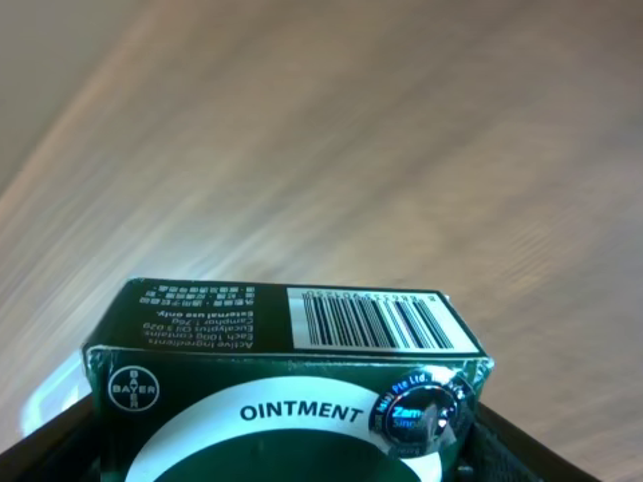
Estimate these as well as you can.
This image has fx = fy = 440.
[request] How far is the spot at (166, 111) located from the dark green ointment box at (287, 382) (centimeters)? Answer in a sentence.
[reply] It's about 37.0 centimetres.
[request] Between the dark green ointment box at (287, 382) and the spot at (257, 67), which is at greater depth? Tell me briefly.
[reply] The spot at (257, 67).
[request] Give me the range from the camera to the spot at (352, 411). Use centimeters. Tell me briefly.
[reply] Depth: 7.0 centimetres.
